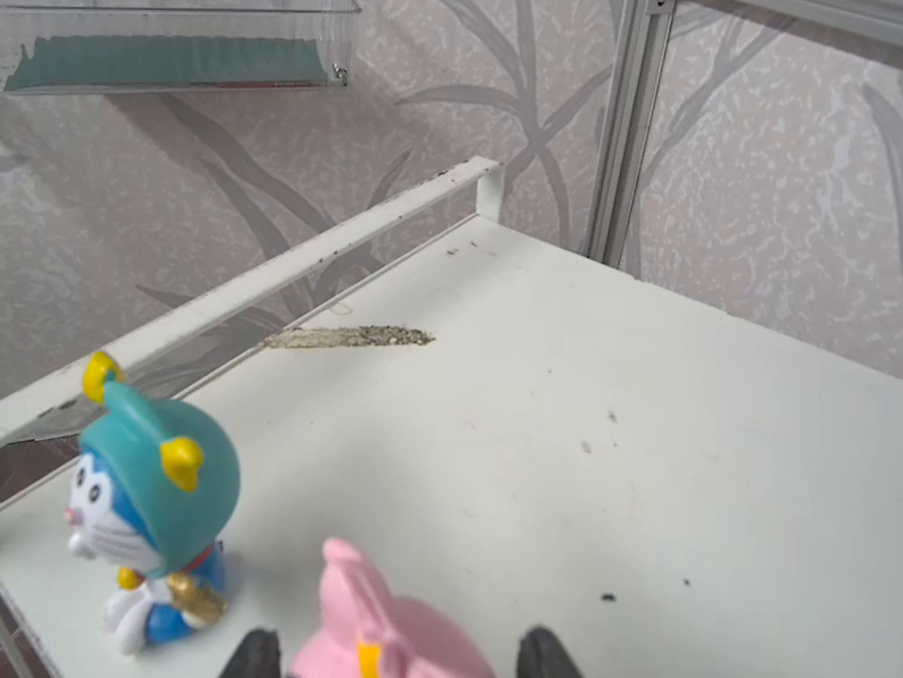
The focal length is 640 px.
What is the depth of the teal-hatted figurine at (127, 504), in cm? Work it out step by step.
True size ≈ 2.6 cm
Edges: (69, 498), (230, 515)
Size in pixels = √((230 - 69)² + (515 - 498)²) = 162 px
Depth = focal length · true size / size in pixels = 640 · 2.6 / 162 = 10.3 cm
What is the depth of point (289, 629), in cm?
12.3
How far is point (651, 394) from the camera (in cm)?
17.7
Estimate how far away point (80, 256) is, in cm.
61.8
